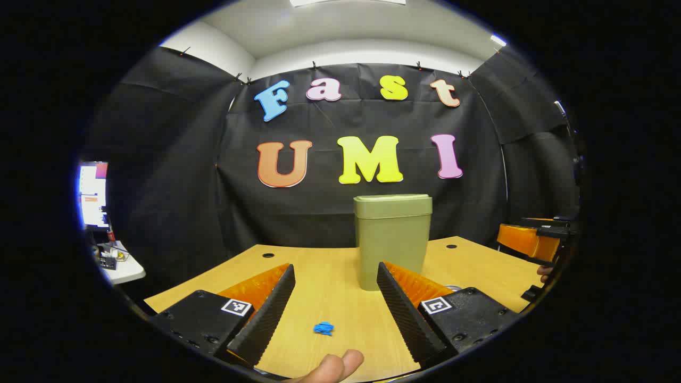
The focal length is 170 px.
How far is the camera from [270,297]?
8.4 centimetres

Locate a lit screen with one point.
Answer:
(93, 194)

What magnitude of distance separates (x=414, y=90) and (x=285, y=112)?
859mm

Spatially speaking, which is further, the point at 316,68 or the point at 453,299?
the point at 316,68

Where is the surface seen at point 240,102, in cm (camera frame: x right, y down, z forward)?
(-64.3, -69.9, 82.2)

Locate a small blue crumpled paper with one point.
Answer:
[323, 329]

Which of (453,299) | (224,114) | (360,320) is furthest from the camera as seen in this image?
(224,114)

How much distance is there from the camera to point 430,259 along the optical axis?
53.0 cm

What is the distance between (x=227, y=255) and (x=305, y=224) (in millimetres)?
521

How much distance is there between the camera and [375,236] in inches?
13.86

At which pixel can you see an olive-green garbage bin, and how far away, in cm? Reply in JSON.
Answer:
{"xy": [392, 239], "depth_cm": 34.7}

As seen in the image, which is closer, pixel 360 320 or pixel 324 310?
pixel 360 320

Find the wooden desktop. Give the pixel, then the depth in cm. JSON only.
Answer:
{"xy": [330, 298], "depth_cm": 35.3}

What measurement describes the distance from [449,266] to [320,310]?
0.44 m

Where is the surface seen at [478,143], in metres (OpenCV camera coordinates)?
(0.822, -0.346, 0.699)

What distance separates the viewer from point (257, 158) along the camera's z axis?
0.82m

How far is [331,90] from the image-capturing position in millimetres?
862

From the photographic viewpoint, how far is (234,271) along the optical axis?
17.86 inches

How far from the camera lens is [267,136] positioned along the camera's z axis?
836mm

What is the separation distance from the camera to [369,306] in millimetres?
308

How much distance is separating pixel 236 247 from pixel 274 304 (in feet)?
3.00

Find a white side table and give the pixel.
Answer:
(120, 266)
